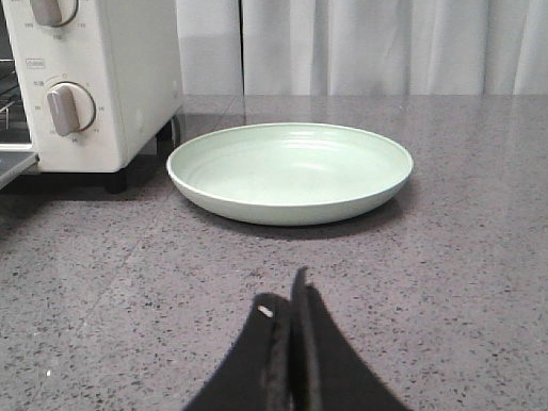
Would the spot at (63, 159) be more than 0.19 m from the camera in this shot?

Yes

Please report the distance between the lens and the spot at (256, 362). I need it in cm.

8.4 cm

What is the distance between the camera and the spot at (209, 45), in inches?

28.5 in

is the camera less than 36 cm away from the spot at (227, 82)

No

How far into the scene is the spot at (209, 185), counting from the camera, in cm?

42.7 cm

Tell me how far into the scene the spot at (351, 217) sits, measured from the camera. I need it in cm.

38.4 cm

